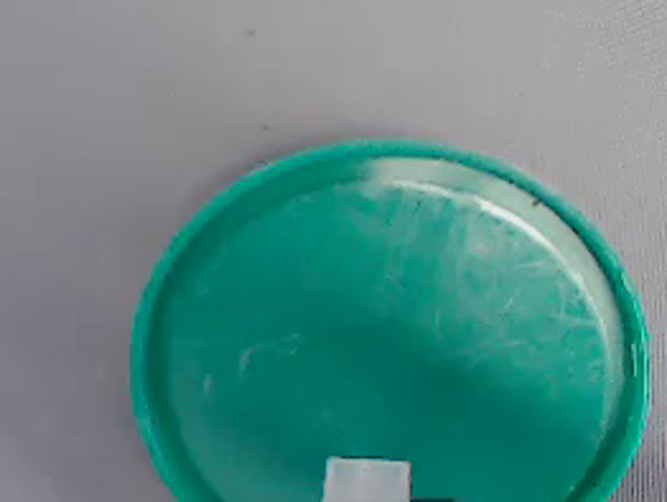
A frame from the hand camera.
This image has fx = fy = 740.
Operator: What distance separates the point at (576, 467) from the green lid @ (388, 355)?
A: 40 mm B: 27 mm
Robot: A
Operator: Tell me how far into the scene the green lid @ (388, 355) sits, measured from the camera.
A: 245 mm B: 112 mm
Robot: B
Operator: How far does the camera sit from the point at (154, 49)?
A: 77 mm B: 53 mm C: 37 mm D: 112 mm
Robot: D
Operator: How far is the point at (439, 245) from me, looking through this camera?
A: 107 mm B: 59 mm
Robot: A
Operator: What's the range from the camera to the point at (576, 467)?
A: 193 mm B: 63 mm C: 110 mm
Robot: C
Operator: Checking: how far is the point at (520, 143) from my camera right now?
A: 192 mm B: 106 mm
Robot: B
